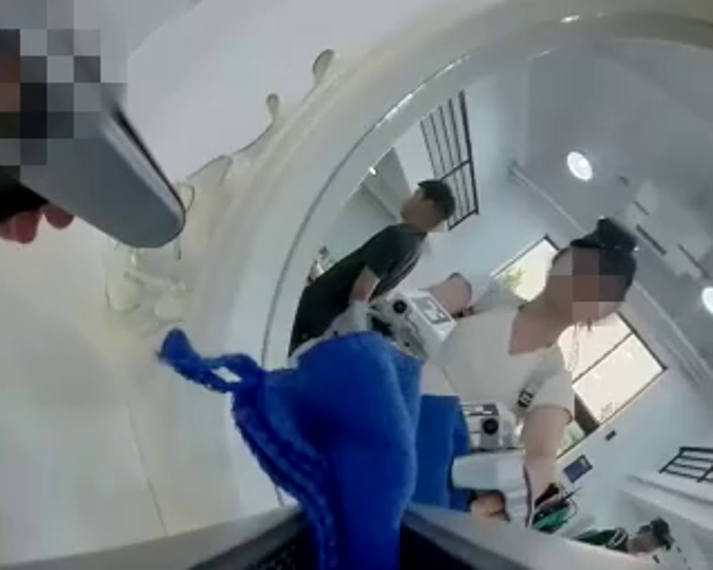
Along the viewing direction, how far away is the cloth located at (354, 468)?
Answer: Around 8.0 cm.
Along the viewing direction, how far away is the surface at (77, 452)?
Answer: Around 17.3 cm.
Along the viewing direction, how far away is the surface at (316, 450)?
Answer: Around 8.5 cm.
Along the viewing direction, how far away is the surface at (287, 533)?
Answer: Around 7.2 cm.
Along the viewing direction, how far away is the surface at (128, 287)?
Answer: Around 26.9 cm.
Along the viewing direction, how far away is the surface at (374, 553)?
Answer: Around 6.9 cm.
